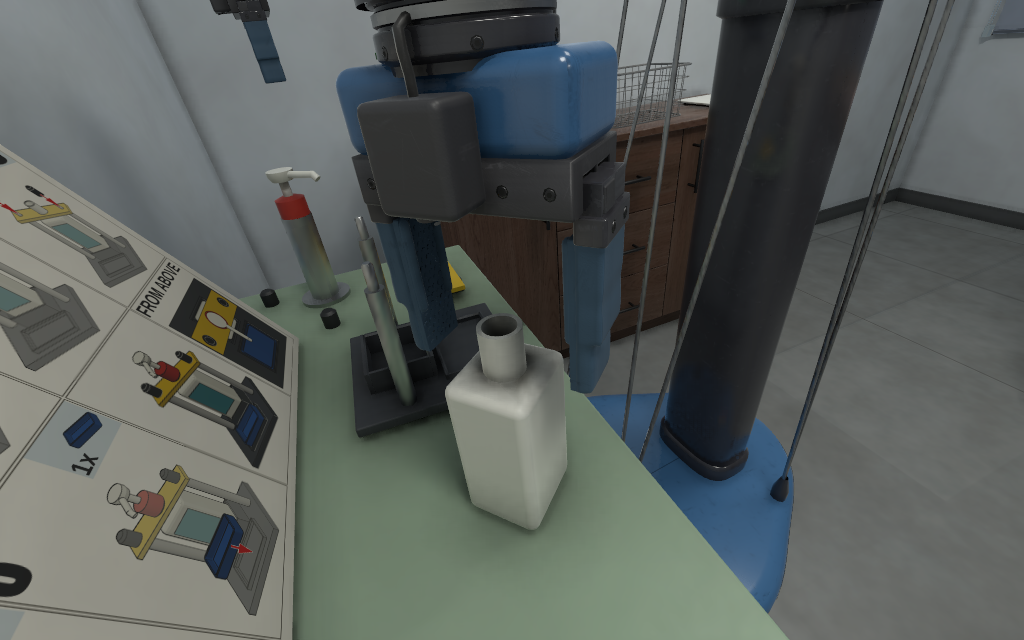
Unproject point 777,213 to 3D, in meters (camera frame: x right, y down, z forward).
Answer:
(0.356, -0.143, 0.567)

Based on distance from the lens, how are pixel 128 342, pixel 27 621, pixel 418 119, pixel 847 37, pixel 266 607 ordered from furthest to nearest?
pixel 847 37 → pixel 128 342 → pixel 266 607 → pixel 27 621 → pixel 418 119

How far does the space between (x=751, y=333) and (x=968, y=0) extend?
2864 millimetres

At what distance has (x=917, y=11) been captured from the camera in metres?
2.013

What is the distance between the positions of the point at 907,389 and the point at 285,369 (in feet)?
5.857

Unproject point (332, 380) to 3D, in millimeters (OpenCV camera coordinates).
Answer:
(-172, 58, 407)

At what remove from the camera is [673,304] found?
1712mm

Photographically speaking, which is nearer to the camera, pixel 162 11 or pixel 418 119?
pixel 418 119

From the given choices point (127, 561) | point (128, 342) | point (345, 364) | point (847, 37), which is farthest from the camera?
point (847, 37)

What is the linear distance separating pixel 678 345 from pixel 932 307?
1.917 metres

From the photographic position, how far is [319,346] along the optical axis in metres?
0.458

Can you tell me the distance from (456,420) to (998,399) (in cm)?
186.9

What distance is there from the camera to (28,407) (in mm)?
199

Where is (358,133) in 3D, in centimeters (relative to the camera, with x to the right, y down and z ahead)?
(-5.8, -7.1, 16.1)

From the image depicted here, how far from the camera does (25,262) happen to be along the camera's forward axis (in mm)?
254

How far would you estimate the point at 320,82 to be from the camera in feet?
4.160

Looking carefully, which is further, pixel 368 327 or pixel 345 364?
pixel 368 327

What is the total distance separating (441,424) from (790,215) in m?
0.532

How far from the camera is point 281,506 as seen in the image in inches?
10.94

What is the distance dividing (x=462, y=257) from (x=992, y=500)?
4.700 ft

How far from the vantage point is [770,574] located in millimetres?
712

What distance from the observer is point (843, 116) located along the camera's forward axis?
51.6 centimetres

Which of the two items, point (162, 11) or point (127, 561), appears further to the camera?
point (162, 11)
